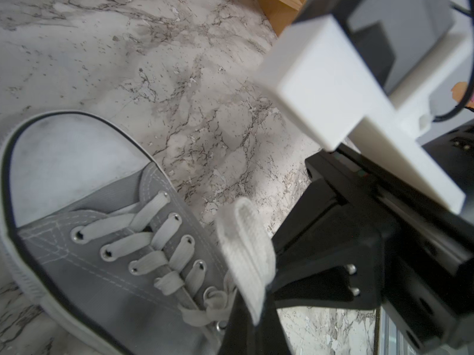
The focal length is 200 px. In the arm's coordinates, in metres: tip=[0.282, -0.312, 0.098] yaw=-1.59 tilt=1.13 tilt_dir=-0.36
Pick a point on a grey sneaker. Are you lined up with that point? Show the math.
Grey sneaker: at (111, 255)
Spot straight below the gripper: (222, 297)
Gap right in the picture ≈ -0.059 m
Gap up in the picture ≈ 0.018 m
Picture right, in the arm's axes = (cos(yaw), sin(yaw)) = (cos(-1.59), sin(-1.59)) = (-0.019, -1.000)
Picture up, in the arm's axes = (-sin(yaw), cos(yaw)) = (1.000, -0.019)
Move = gap right × picture right + gap up × picture up = -0.059 × (-0.019, -1.000) + 0.018 × (1.000, -0.019) = (0.019, 0.059) m
Goal = tip + move = (0.282, -0.312) + (0.019, 0.059) = (0.301, -0.253) m
Distance to move = √(0.019² + 0.059²) = 0.062 m
Lined up (within 0.02 m)? 0.062 ≥ 0.02, so no
